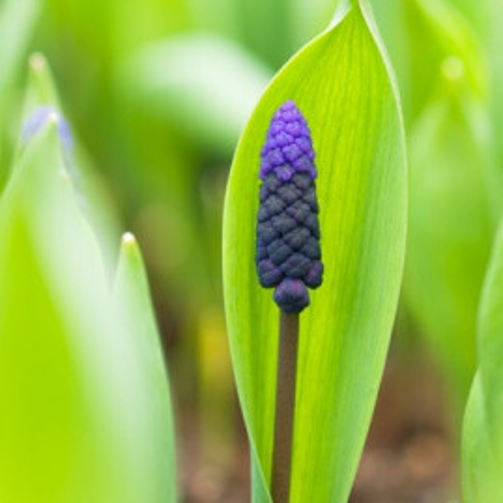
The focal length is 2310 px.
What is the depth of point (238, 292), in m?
0.340
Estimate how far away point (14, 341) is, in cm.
26.1
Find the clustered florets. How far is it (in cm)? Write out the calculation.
Pixel: (288, 212)
Edge pixels: (287, 101), (290, 313)
Span in the image = sqrt((290 - 287)^2 + (313 - 101)^2) = 212 px
Actual span ≈ 2.9 cm
Depth = focal length * actual span / span in the image = 2310 * 2.9 / 212 = 31.6 cm
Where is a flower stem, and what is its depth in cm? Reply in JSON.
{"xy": [285, 414], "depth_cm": 33.7}
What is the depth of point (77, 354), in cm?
25.9
